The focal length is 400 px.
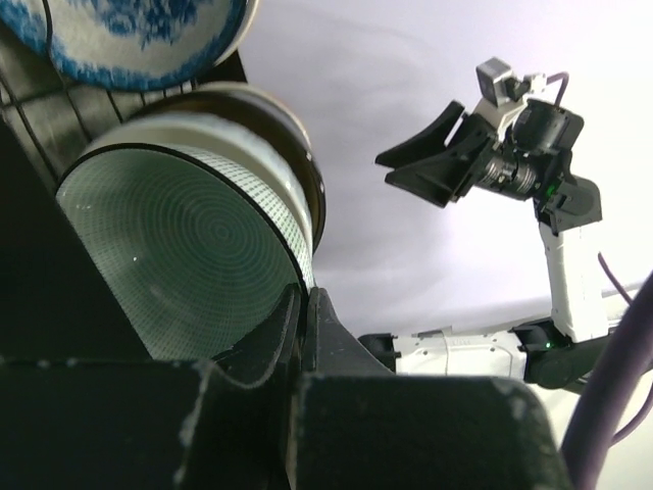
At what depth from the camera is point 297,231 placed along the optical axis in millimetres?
157

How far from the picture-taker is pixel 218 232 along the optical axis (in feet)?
0.589

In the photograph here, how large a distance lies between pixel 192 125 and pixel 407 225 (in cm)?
71.2

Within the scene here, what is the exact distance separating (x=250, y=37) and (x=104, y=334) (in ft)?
2.099

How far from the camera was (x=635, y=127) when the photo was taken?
746mm

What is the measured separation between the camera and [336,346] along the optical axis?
89mm

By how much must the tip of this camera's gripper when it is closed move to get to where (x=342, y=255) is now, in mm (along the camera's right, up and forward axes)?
(44, 0, 726)

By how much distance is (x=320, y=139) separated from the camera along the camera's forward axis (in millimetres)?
737

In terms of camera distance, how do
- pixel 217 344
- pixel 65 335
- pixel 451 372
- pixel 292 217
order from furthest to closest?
pixel 451 372 > pixel 217 344 > pixel 292 217 > pixel 65 335

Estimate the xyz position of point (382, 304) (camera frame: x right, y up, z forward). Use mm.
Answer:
(136, -136, 953)

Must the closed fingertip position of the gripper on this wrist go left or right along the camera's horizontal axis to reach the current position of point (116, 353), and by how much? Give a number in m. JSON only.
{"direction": "left", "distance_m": 0.063}

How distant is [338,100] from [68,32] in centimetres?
54.5

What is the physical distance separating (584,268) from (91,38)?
602 mm

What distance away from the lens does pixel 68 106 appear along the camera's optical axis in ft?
0.709

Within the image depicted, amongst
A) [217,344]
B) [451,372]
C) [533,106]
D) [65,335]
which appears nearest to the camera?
[65,335]

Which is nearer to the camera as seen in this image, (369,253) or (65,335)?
(65,335)

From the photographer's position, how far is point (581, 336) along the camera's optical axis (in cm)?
56.9

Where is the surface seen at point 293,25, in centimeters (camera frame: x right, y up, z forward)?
(-5.1, 35.9, 63.9)

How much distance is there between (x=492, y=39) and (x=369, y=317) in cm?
62.9

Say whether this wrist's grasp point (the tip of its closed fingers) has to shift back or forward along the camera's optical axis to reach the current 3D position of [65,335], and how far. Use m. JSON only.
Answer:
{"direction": "back", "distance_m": 0.022}

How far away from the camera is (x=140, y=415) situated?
31 millimetres

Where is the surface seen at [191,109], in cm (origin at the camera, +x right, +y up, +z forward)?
(-6.3, 6.4, 18.6)

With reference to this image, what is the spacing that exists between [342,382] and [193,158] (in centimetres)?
12.9

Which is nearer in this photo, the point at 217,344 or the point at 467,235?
the point at 217,344

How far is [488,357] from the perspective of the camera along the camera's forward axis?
60.0cm

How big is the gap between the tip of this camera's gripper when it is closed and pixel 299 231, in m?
0.027
